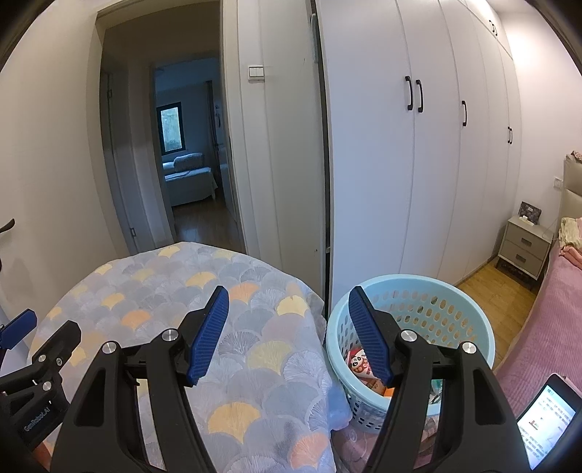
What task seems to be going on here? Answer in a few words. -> Possibly putting items into a basket or taking them out
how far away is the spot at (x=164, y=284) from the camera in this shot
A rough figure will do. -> Estimated at 15 in.
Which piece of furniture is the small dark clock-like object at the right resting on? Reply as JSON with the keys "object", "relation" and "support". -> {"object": "small dark clock-like object", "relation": "on", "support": "nightstand"}
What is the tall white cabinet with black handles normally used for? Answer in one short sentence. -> It is normally used for storing clothes and other belongings.
